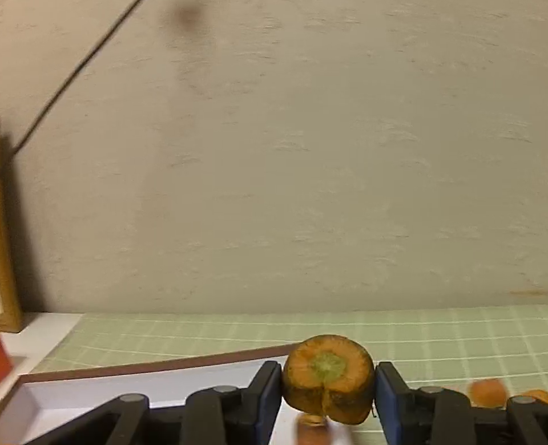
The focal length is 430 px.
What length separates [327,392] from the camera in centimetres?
13.4

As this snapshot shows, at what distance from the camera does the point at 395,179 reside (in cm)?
48.7

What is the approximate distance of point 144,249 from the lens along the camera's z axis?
23.34 inches

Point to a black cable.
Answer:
(119,23)

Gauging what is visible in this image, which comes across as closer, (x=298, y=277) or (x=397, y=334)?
(x=397, y=334)

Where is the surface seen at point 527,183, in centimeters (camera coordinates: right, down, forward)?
(30.1, -5.4, 44.6)

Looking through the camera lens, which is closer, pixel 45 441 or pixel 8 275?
pixel 45 441

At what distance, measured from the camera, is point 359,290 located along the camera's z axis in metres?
0.53

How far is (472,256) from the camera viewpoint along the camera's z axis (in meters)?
0.49

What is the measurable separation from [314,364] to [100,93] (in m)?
0.53

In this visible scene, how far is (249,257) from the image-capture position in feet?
1.83

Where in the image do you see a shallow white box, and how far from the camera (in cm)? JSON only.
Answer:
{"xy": [55, 386], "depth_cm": 38.0}

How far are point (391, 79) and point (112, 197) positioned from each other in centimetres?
40.3

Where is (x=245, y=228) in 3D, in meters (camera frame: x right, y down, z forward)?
(-0.036, 0.007, 0.548)

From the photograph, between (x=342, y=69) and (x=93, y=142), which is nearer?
(x=342, y=69)

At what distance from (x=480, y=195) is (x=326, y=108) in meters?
0.21

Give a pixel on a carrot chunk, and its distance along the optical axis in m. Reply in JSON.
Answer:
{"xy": [327, 379], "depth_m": 0.138}

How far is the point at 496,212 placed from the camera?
1.525 feet

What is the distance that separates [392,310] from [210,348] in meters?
0.22

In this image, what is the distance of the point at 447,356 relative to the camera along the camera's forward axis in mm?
391
